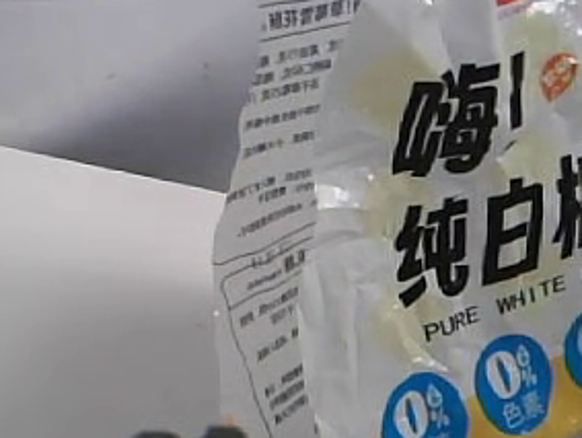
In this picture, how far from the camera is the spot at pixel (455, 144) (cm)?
24.6
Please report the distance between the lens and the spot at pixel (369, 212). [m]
0.239
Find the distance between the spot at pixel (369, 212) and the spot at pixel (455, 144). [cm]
2.7
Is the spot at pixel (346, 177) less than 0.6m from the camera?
yes
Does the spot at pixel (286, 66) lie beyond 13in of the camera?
no
